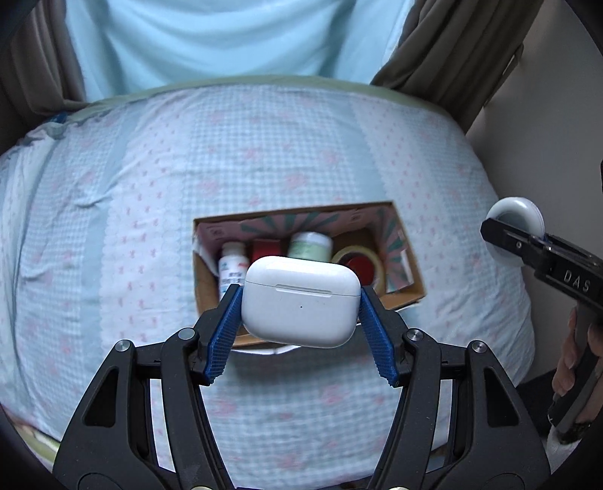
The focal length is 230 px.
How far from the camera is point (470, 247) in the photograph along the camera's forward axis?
0.463 meters

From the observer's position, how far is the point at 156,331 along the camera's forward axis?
0.298 metres

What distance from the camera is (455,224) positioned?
1.578 feet

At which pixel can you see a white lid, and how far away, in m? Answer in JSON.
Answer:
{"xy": [312, 237], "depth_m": 0.342}

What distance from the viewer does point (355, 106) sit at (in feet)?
1.892

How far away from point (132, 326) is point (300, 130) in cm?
53.0

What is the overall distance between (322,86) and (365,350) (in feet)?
2.242

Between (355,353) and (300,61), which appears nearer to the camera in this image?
(355,353)

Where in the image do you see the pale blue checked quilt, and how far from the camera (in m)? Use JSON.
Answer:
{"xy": [286, 158], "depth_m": 0.467}

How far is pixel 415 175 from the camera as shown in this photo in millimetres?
515

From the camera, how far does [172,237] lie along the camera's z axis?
0.364m

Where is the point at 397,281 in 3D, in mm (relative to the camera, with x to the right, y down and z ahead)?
(160, 84, 356)

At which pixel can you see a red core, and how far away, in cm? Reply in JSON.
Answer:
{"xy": [358, 262], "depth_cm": 36.4}

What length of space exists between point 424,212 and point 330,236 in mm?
246

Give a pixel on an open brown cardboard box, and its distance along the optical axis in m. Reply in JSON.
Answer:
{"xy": [409, 290], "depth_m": 0.326}

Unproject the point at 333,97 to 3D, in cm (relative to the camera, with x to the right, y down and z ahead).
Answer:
(9.2, -38.0, 57.6)

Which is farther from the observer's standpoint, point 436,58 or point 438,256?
point 436,58

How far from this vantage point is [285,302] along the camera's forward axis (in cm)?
10.8

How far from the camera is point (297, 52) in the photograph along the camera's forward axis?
0.696 metres

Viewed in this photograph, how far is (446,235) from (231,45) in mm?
921

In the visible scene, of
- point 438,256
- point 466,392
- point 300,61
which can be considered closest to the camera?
point 466,392

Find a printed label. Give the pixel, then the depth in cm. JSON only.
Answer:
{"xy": [233, 266], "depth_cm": 32.1}
